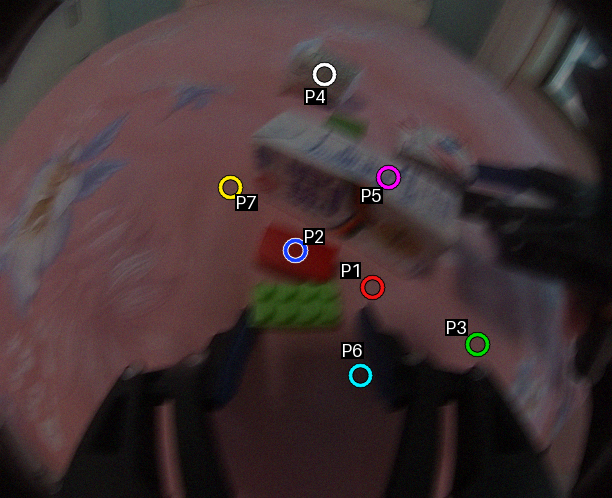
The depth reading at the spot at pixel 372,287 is 131mm.
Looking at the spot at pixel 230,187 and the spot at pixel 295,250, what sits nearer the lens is the spot at pixel 295,250.
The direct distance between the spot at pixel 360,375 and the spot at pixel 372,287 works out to 50mm.
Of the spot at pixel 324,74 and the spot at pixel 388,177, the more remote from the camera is the spot at pixel 324,74.
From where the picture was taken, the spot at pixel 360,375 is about 109mm away.
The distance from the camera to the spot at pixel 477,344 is 118mm.
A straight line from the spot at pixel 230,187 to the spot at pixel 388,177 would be 98mm long.
